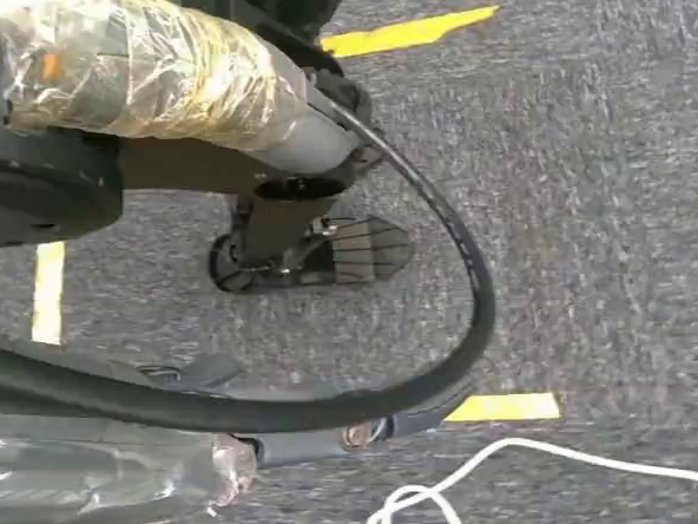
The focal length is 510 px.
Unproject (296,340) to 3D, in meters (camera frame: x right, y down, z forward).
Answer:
(-0.037, 0.054, 0.348)

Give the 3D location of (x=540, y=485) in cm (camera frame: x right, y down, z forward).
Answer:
(11.0, 13.0, 30.4)

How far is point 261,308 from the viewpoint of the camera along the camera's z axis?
1.170ft

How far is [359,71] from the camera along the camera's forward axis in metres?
0.39

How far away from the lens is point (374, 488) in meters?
0.32

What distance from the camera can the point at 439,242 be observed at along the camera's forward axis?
0.35 meters

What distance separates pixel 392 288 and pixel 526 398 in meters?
0.11

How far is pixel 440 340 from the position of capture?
13.38 inches

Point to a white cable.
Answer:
(551, 449)

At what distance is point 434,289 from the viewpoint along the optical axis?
348mm

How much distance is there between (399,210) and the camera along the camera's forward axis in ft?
1.19

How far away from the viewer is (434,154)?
14.54 inches
